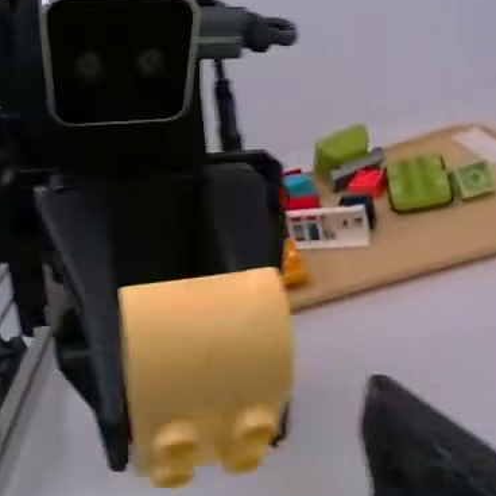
Does the yellow block at pixel <205, 338> lie closer than 2.9 centimetres to the tips of the claw?
yep
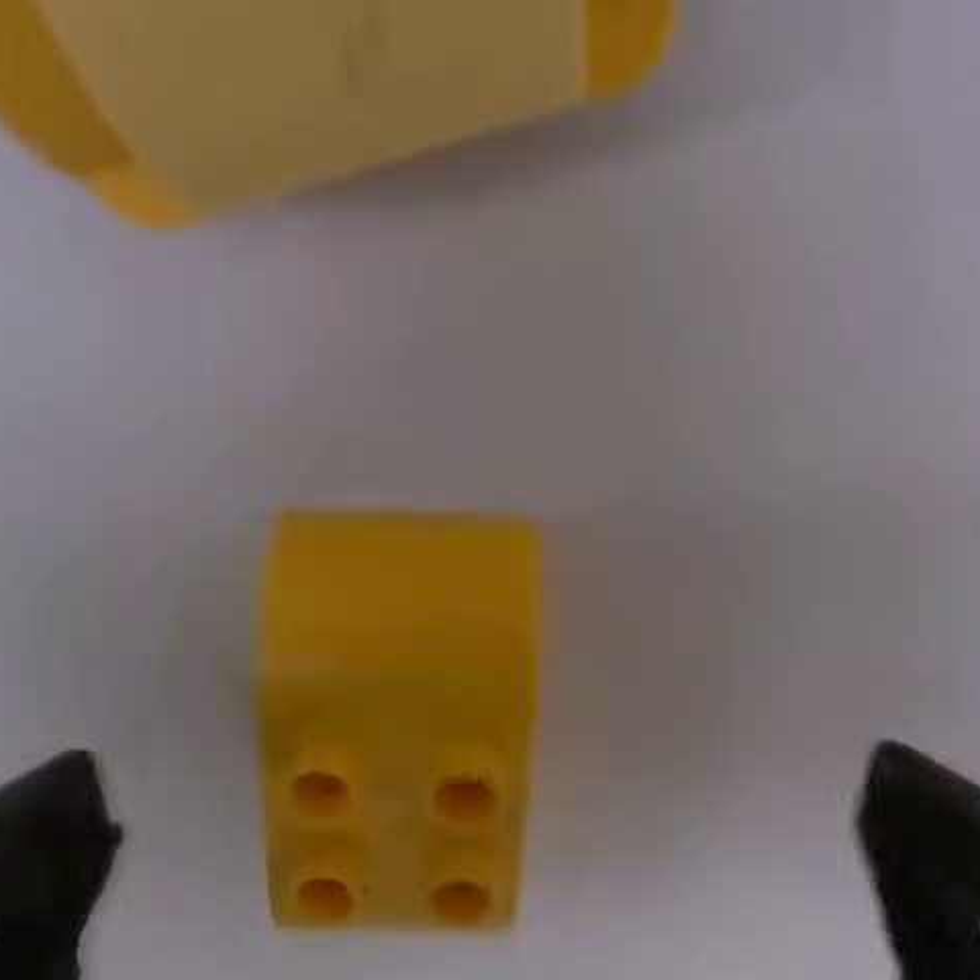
Does the deep amber-yellow curved plastic block at pixel <172, 141> lie closer than 20 centimetres to the tips of the claw?
yep
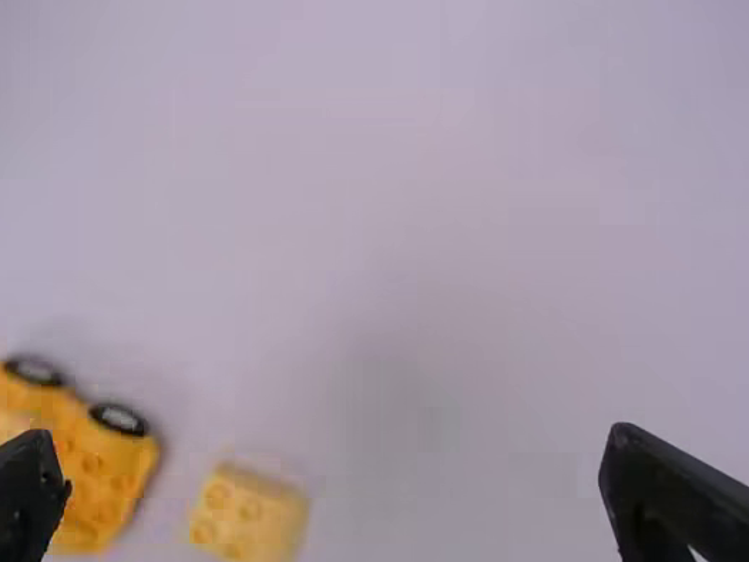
Does the small yellow block at pixel <248, 518> lie closer than 10 centimetres to the tips of the claw?
nope
